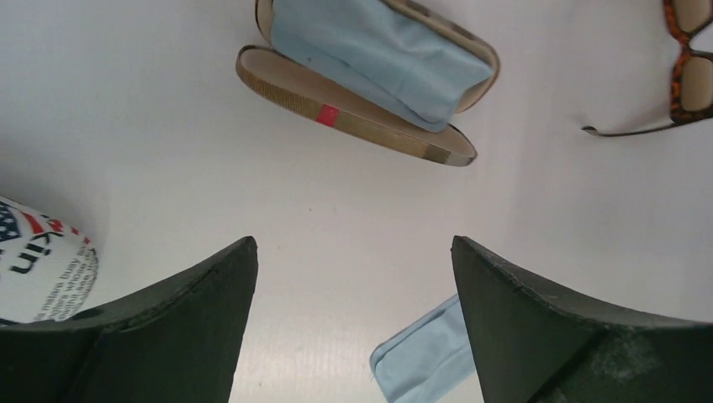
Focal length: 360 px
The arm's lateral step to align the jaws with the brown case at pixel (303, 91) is 1 inch to the left.
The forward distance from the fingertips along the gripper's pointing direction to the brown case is 3 inches.
